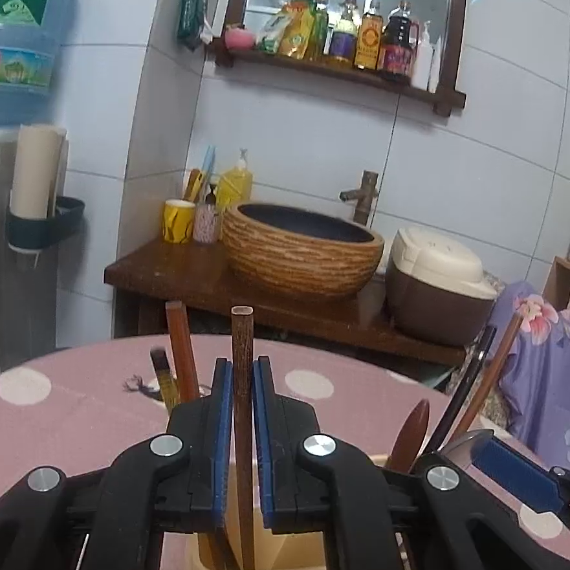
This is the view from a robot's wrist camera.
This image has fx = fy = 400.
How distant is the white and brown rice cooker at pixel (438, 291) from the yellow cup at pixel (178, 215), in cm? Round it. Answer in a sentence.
They're about 69 centimeters apart.
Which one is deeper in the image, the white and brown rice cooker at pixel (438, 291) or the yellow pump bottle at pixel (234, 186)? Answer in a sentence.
I think the yellow pump bottle.
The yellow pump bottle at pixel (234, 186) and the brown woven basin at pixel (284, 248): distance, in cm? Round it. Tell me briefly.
~41 centimeters
